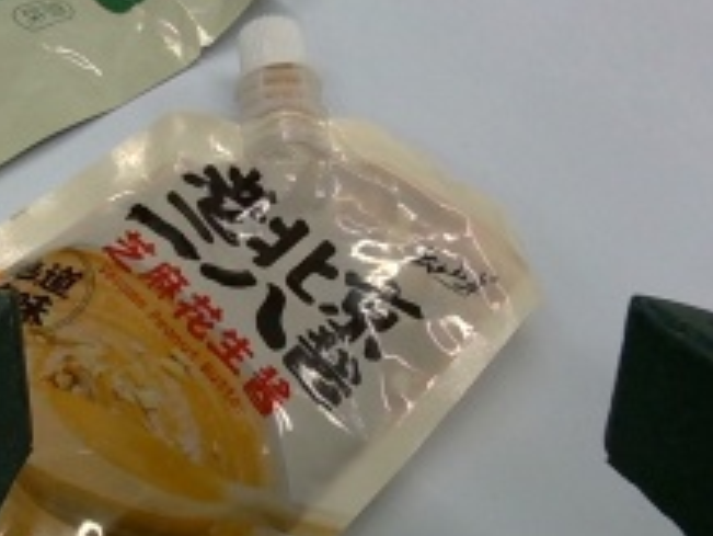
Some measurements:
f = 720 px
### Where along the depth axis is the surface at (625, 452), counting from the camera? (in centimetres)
9.8

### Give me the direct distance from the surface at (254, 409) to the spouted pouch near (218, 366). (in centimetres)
1.0

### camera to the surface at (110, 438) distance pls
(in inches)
4.6

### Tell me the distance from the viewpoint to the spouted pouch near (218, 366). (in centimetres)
13.0

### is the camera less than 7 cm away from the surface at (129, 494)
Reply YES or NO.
NO.

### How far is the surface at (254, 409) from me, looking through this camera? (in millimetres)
129

